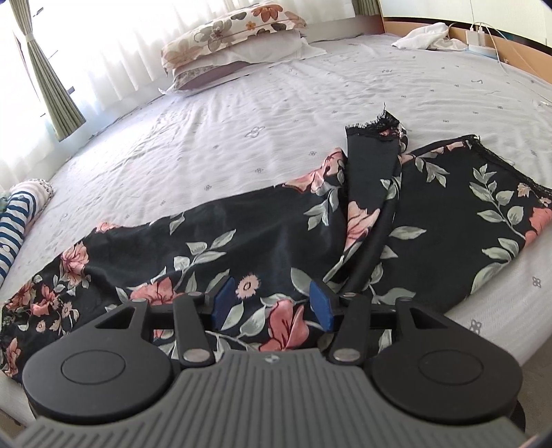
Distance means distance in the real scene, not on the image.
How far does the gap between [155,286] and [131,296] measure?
0.034m

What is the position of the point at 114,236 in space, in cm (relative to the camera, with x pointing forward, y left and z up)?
(32.4, 23.2, -2.5)

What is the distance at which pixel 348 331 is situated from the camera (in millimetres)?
67

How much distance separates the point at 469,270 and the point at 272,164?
0.300 meters

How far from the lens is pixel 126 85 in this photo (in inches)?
52.53

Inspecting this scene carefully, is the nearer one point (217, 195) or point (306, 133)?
point (217, 195)

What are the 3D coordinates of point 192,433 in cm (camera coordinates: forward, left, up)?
(3.2, 1.4, -3.8)

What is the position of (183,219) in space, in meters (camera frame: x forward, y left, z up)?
(0.322, 0.117, 0.000)

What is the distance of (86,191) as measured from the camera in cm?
62.2

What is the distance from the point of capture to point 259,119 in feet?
1.769

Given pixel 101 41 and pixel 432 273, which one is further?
pixel 101 41

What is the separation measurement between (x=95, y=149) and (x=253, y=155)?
46.43 inches

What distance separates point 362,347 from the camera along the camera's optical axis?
58 mm

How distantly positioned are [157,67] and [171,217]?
1.517 metres

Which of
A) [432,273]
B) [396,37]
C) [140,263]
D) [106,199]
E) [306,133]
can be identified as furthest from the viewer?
[396,37]

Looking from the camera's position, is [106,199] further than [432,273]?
Yes

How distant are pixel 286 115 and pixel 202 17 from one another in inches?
50.89

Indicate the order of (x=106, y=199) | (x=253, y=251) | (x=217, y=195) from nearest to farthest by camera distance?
(x=253, y=251) < (x=217, y=195) < (x=106, y=199)

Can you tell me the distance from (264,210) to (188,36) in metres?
1.129

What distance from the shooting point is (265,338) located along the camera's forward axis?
0.615 feet

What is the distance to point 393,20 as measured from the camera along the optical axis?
1068mm

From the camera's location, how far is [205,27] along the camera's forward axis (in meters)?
0.921

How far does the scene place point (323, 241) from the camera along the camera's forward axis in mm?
233
